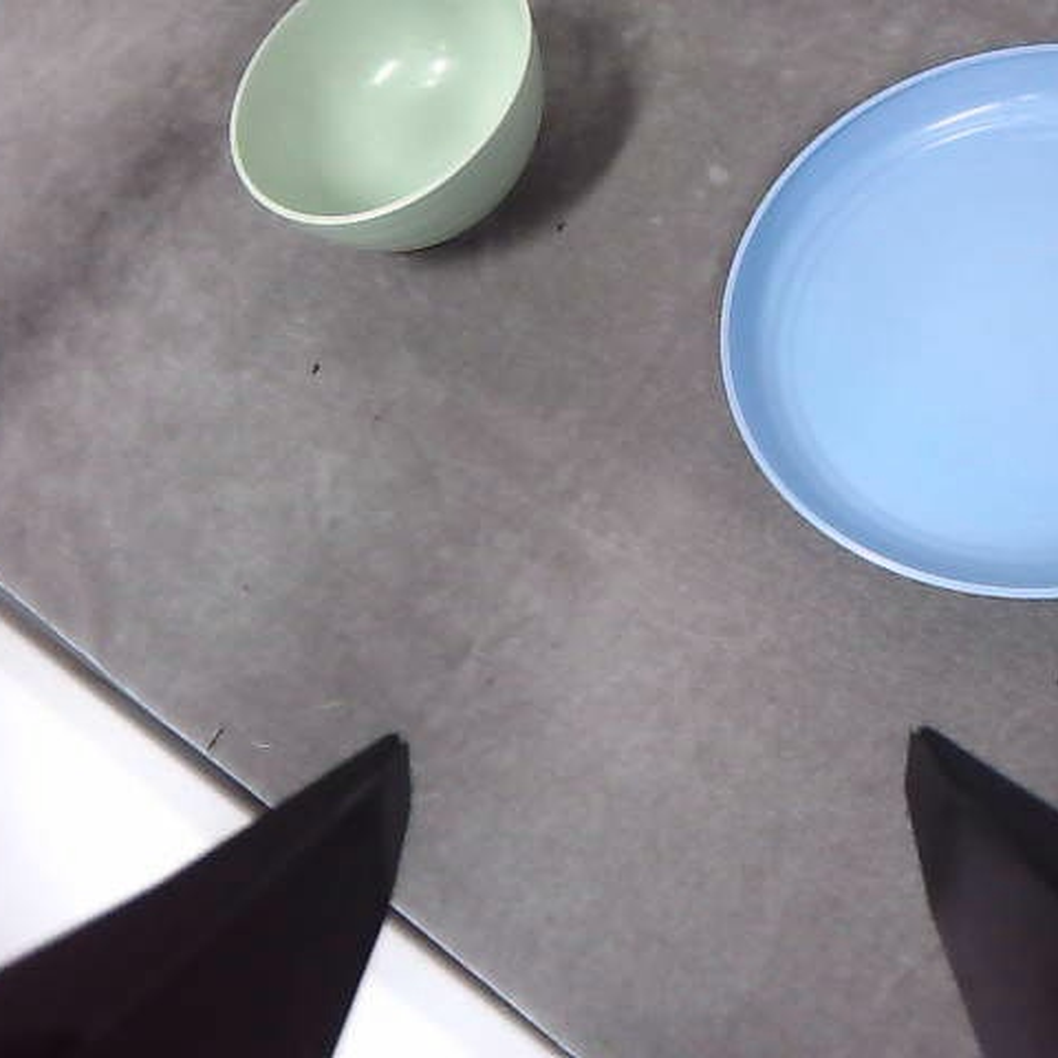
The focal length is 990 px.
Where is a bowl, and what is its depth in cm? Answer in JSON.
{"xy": [389, 115], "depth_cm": 45.1}
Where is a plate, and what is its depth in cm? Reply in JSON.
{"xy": [1037, 318], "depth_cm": 34.4}
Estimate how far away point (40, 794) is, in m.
0.40
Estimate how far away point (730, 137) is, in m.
0.41
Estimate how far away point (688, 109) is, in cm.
42.0
